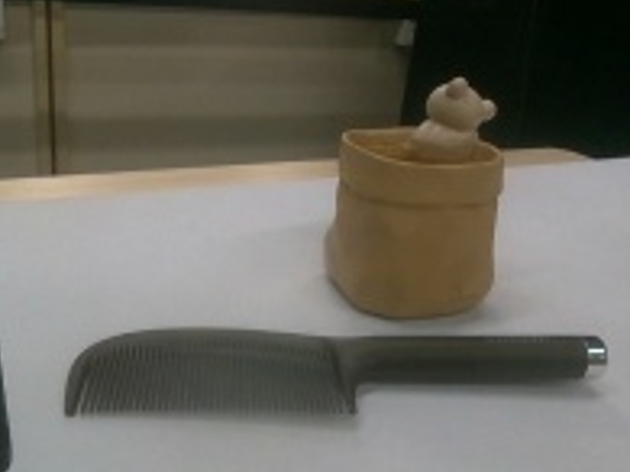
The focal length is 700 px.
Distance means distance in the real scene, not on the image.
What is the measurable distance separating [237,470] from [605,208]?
0.411 m

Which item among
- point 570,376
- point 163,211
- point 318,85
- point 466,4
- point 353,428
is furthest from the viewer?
point 318,85

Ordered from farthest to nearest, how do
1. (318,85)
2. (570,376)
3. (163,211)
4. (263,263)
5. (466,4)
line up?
(318,85), (466,4), (163,211), (263,263), (570,376)

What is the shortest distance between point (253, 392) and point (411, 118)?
1.331 meters

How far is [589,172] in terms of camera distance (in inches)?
24.64

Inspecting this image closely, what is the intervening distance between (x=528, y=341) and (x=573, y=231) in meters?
0.211

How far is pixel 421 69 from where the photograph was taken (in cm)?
148.5

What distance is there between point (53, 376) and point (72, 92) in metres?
1.325

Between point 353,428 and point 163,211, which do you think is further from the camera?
point 163,211

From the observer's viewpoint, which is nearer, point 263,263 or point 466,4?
point 263,263

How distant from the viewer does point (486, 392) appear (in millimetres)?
290

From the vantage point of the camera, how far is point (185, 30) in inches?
61.07

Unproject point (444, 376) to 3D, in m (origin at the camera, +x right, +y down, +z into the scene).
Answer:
(0.053, 0.058, 0.289)

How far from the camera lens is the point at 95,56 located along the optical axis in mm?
1470

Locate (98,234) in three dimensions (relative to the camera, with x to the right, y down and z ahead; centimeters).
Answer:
(-12.1, -0.1, 38.3)

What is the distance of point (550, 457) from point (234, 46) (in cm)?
149.0

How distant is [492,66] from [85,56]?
0.854 meters

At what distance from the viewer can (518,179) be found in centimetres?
58.2

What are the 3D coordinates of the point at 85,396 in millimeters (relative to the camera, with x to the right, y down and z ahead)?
(-85, 59, 249)

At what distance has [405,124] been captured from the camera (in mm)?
1542

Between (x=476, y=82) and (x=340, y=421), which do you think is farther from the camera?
(x=476, y=82)

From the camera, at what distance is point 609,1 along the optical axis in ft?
4.820

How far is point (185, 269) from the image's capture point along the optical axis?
0.357m
